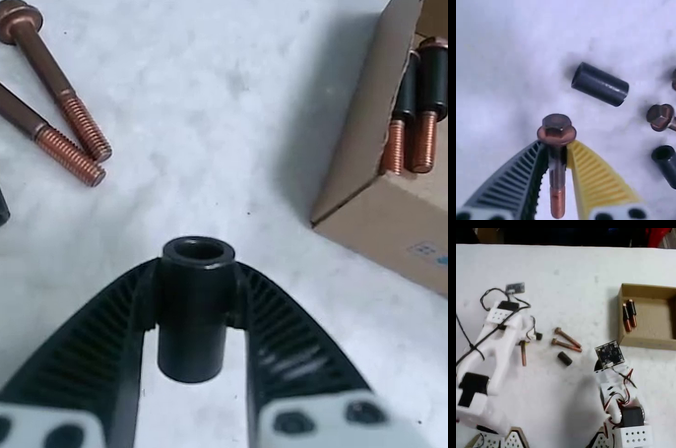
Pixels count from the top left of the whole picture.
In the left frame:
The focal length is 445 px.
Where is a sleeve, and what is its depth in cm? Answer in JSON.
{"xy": [194, 313], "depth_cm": 11.4}
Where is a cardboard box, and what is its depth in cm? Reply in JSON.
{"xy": [408, 225], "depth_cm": 14.3}
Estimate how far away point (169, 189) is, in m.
0.174
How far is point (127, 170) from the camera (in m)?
0.175
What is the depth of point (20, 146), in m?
0.172
